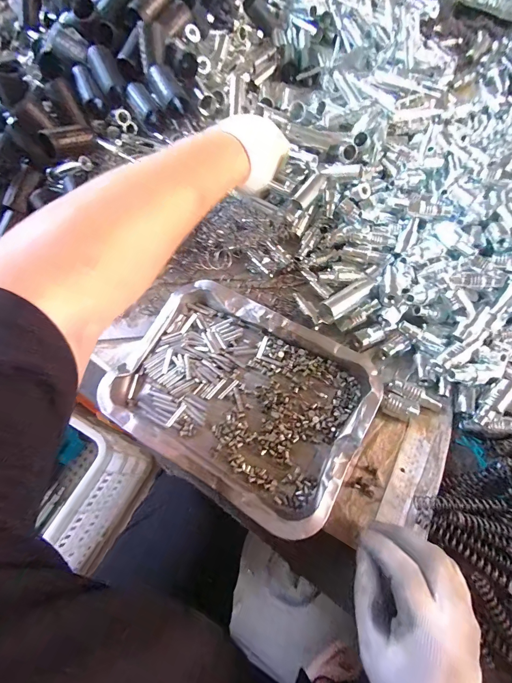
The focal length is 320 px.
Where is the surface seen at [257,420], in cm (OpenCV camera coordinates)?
(0.1, 8.2, 32.9)

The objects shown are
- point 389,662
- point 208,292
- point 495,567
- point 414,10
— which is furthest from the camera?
point 414,10

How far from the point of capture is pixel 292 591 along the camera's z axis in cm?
76.6

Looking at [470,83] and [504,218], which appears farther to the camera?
[470,83]

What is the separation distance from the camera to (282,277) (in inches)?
15.63

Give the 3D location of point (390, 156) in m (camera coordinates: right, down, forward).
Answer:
(0.193, -0.266, 0.457)

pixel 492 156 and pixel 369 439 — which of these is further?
pixel 492 156

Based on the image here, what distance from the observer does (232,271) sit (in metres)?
0.414

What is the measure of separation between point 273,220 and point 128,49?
0.322 meters

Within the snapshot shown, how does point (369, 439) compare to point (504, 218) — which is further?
point (504, 218)

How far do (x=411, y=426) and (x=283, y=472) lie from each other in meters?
0.142

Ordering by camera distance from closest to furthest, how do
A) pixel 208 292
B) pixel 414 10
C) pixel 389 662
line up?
pixel 389 662, pixel 208 292, pixel 414 10

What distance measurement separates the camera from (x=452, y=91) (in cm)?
56.4

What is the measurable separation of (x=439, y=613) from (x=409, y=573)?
0.082 ft

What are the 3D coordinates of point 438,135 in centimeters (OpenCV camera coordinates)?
(27.5, -31.0, 47.9)

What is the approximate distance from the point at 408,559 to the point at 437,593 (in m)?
0.024

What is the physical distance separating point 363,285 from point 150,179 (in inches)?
9.43

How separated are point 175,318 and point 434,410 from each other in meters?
0.301

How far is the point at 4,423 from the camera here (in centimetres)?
15.7

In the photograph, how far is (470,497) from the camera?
0.934 ft

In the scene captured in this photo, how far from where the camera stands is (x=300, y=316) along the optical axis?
381mm

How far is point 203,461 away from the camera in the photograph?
29.3 centimetres

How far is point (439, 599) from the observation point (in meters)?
0.214
